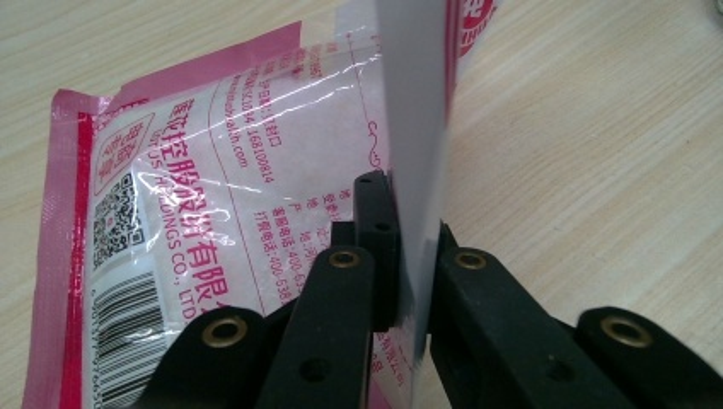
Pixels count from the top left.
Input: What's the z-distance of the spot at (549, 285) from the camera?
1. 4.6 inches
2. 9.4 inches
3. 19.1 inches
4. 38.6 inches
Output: 1. 4.6 inches
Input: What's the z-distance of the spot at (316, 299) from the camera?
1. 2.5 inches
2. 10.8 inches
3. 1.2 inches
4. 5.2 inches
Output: 1. 2.5 inches
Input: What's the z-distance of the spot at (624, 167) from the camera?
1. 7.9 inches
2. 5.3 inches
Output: 2. 5.3 inches
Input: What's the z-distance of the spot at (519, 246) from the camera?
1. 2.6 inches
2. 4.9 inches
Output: 2. 4.9 inches
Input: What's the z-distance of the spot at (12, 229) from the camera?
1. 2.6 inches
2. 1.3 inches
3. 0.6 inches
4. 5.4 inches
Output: 4. 5.4 inches
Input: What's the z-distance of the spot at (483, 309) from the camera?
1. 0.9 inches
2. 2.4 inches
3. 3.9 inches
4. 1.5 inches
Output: 2. 2.4 inches
